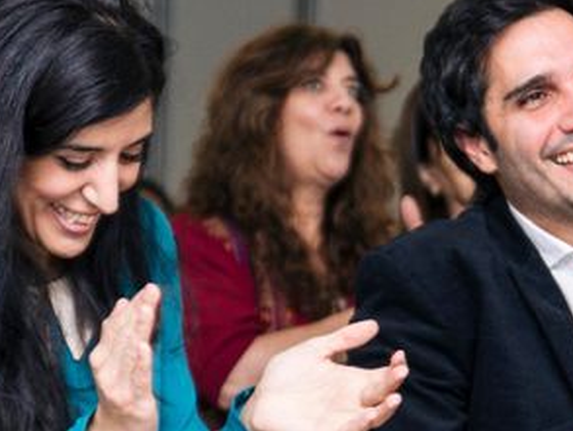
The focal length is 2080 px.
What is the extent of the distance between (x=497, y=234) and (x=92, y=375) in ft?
2.41

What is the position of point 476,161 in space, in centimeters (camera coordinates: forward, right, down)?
(299, 27, -8)

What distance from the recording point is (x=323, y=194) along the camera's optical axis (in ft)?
14.8

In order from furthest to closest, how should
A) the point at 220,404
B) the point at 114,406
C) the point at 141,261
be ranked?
1. the point at 220,404
2. the point at 141,261
3. the point at 114,406

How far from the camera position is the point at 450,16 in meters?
3.01

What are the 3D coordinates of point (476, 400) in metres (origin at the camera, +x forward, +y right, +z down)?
(2.72, 0.25, 0.24)

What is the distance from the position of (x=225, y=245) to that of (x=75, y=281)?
1767 mm

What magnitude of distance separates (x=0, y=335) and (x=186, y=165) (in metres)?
6.99

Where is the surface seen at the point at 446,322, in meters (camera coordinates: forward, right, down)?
(2.73, 0.21, 0.14)

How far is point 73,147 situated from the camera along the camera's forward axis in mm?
2355

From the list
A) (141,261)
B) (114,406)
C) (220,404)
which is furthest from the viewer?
(220,404)

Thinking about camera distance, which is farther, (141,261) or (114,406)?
(141,261)

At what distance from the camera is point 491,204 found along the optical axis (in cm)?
293

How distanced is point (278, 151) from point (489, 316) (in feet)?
5.75

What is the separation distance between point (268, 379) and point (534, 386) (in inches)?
19.2

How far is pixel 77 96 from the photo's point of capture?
2333 mm

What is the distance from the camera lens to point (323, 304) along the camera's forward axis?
4.30 metres

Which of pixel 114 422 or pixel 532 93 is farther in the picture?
pixel 532 93

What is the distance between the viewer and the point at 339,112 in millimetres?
4490

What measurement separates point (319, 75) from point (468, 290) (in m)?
1.81

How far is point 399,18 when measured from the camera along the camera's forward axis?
8281 mm

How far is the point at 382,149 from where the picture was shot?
4.55m

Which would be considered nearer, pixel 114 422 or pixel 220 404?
pixel 114 422
